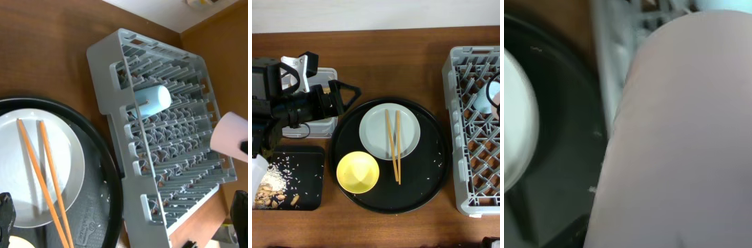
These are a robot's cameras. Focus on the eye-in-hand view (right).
How far is it from the spot at x=527, y=114 over to the pink cup seen at x=717, y=151?
1. 34 cm 2. 18 cm
=> 1. 34 cm
The pink cup seen at x=717, y=151 further away than the spot at x=705, y=32?
1. Yes 2. No
=> 2. No
Camera-to-spot at x=527, y=114 range?
1. 20 cm 2. 76 cm 3. 39 cm
=> 3. 39 cm
Could you estimate how far the spot at x=598, y=13 is from the camera?
1. 43 cm 2. 26 cm
=> 2. 26 cm
Which object, the spot at x=527, y=134 or the spot at x=739, y=226, has more distance to the camera?
1. the spot at x=527, y=134 2. the spot at x=739, y=226
=> 1. the spot at x=527, y=134
